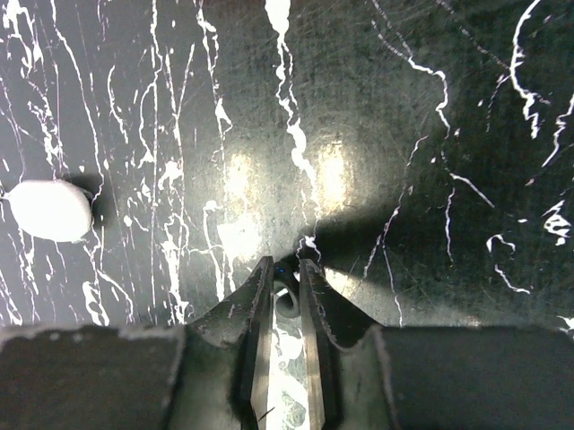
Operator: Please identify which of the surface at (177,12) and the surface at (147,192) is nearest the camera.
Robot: surface at (177,12)
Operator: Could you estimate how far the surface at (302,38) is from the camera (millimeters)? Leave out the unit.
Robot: 132
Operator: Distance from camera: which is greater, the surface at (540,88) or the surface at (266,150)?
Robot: surface at (266,150)
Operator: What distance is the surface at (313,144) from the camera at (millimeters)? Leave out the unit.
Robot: 142
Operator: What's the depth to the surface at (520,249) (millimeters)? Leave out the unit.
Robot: 116
